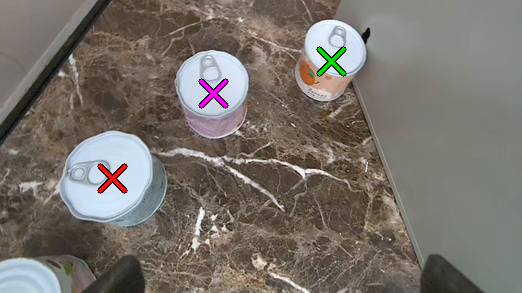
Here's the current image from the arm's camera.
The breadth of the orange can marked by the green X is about seven centimetres.
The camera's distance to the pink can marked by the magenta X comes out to twenty-nine centimetres.
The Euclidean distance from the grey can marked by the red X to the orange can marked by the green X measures twenty-five centimetres.
